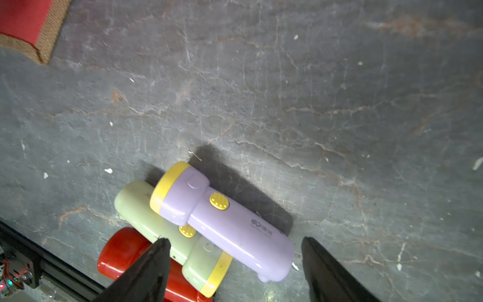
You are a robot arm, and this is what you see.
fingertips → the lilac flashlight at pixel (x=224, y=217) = 3.9 cm
